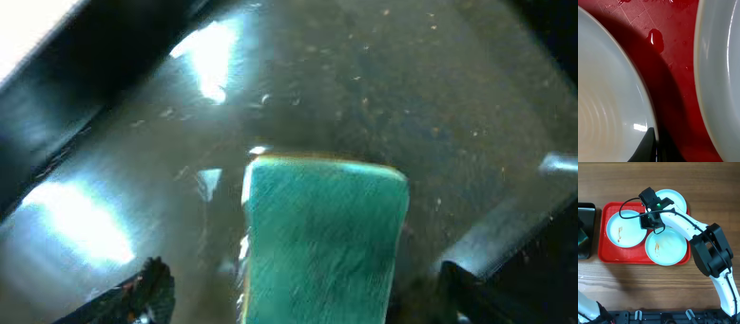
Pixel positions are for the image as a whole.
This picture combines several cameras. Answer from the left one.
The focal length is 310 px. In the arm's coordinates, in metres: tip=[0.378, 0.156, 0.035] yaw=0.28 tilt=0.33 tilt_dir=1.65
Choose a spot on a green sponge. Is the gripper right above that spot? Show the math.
Green sponge: at (323, 246)
Where the gripper would land: (300, 264)
Gap right in the image ≈ 0.008 m
Gap up in the image ≈ 0.007 m
Image right, in the arm's axes = (cos(yaw), sin(yaw)) = (cos(0.28), sin(0.28)) = (0.961, 0.276)
Image up, in the arm's axes = (-sin(yaw), cos(yaw)) = (-0.276, 0.961)
Move = gap right × image right + gap up × image up = 0.008 × (0.961, 0.276) + 0.007 × (-0.276, 0.961) = (0.006, 0.009) m
Target = tip + move = (0.378, 0.156) + (0.006, 0.009) = (0.384, 0.165) m
Length of the move = √(0.006² + 0.009²) = 0.011 m
Lined up (within 0.02 m)? 0.011 < 0.02, so yes
